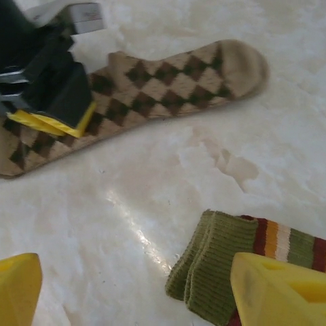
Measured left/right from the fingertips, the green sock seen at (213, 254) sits 6 centimeters right.
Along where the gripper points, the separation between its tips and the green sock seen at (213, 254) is 8 centimeters.
